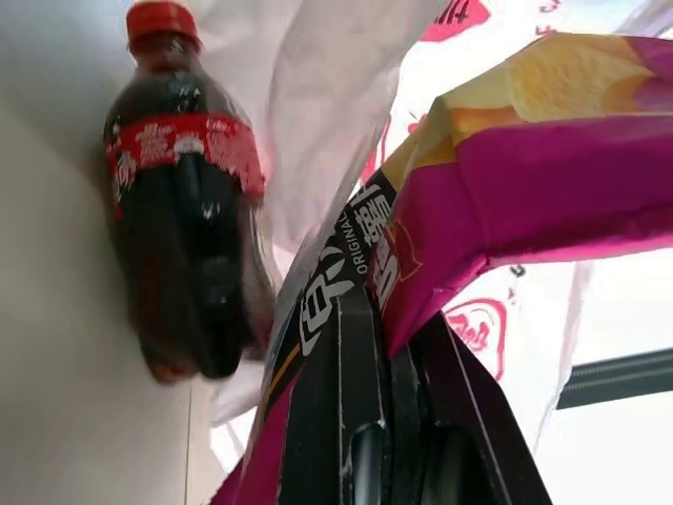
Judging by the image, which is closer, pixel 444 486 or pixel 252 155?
pixel 444 486

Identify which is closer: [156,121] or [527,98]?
[527,98]

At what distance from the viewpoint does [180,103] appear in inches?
5.65

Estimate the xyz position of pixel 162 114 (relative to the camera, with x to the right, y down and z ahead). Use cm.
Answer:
(-5.8, -4.7, 14.1)

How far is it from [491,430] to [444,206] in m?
0.033

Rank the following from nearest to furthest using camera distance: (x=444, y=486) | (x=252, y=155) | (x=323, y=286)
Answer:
(x=444, y=486), (x=323, y=286), (x=252, y=155)

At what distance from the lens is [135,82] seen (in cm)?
15.2

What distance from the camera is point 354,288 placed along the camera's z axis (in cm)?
9.2

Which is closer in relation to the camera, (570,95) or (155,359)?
(570,95)

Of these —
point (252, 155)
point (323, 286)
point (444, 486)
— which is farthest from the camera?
point (252, 155)

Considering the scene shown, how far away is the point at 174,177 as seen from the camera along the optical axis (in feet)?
0.451

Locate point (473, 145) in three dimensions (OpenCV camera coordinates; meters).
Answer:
(0.021, -0.016, 0.063)

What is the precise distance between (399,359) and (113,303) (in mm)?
135

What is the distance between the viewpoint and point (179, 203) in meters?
0.138

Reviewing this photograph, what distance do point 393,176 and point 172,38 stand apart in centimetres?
10.8

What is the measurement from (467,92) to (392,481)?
0.067 meters

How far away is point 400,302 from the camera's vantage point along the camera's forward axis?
68 millimetres

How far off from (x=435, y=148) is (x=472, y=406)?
0.041 metres

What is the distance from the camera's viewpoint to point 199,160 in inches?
5.53

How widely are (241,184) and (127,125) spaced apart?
0.043 m

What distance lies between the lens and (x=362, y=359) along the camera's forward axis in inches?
2.52

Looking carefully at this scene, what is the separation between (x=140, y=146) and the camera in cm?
13.9

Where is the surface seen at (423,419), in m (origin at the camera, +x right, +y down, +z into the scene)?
(0.013, 0.024, 0.060)
